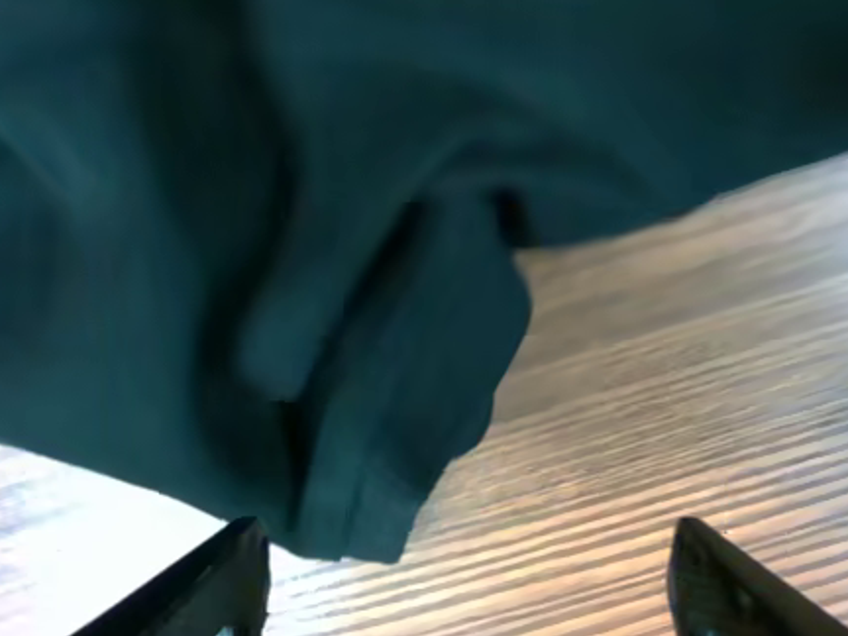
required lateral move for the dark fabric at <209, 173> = Left
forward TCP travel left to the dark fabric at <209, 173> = 6.1 cm
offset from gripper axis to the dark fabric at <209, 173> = 5.4 cm to the left, 4.2 cm up
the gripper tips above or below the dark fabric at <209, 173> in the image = Below
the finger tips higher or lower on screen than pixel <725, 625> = Higher
